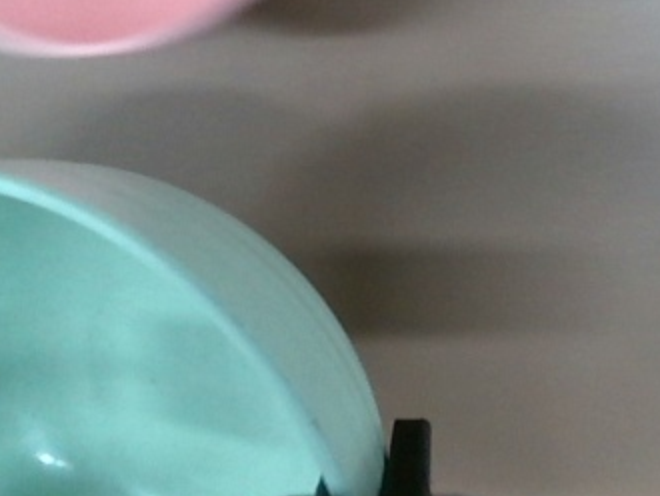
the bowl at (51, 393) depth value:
7.6 in
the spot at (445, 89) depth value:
8.7 in
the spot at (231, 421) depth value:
7.7 in
